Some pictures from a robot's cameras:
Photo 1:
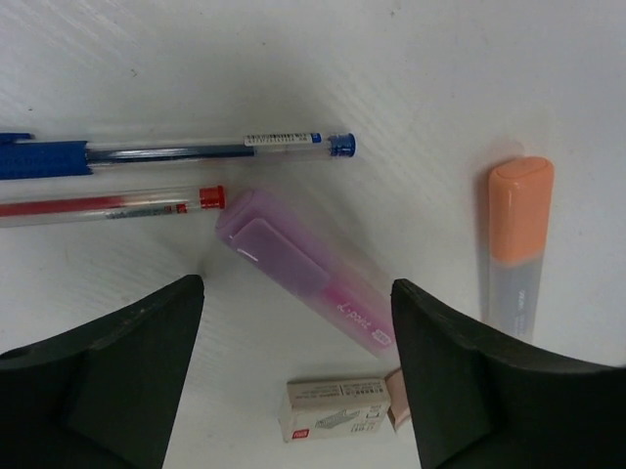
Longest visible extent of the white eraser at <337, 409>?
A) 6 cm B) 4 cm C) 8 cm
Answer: A
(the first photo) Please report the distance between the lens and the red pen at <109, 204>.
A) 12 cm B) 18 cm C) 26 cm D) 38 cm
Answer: A
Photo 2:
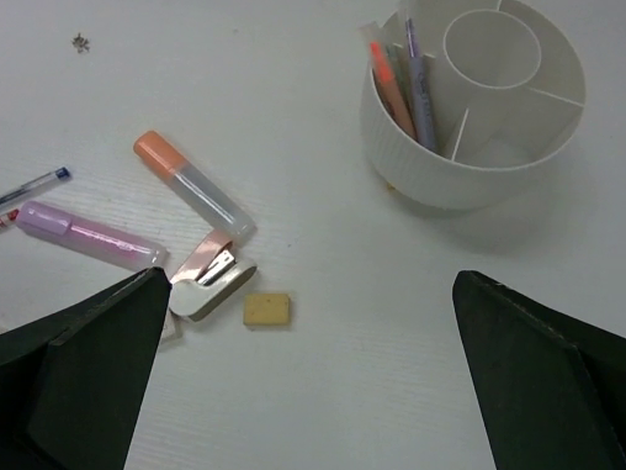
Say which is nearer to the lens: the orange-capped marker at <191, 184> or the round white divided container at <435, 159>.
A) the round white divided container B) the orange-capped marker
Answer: A
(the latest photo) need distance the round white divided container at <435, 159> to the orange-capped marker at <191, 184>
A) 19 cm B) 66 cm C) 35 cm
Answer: A
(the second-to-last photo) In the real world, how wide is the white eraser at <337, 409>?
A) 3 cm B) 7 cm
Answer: A
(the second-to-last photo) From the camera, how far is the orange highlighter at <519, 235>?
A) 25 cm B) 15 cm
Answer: B
